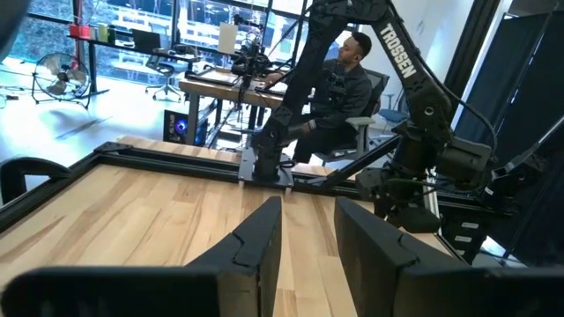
Input: The spot at (x=544, y=219) from the spot at (x=182, y=175), distance? [inches] Round it.
Output: 94
Input: How far back from the lens is the spot at (x=544, y=219)? [inches] Round it.
Output: 76
Input: distance camera the spot at (x=48, y=206)
[inches] Round it.
Output: 18
Input: Is the spot at (x=182, y=175) nearer the camera than the spot at (x=59, y=33), or is it the reverse?
Output: spot at (x=182, y=175)
